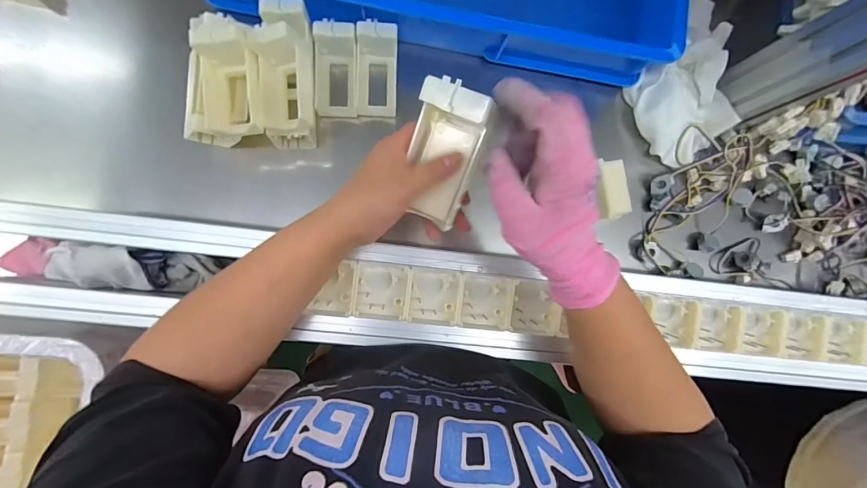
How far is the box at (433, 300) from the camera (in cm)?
37.7
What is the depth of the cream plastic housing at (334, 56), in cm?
48.9
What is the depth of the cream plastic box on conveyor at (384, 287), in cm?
37.3
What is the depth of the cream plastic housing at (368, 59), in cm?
50.0
